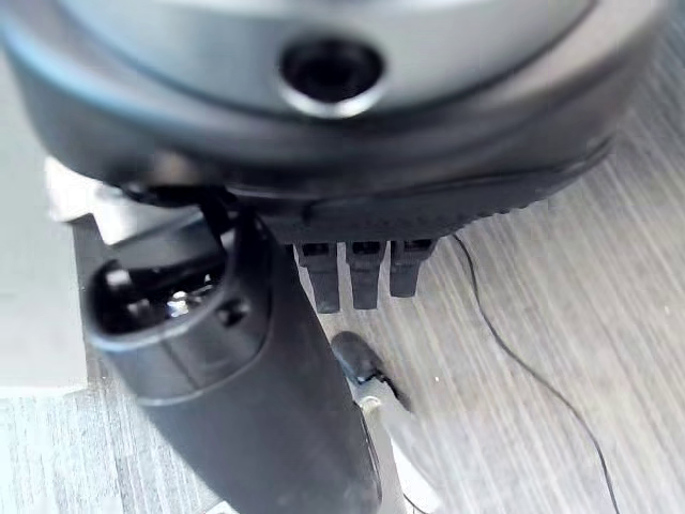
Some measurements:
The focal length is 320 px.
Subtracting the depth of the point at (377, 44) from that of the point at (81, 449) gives 60.9cm.
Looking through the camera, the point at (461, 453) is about 55.5cm away.
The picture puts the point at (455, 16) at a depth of 4.2cm.
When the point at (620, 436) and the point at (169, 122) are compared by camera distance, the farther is the point at (620, 436).
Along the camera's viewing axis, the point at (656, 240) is 60.3cm out.
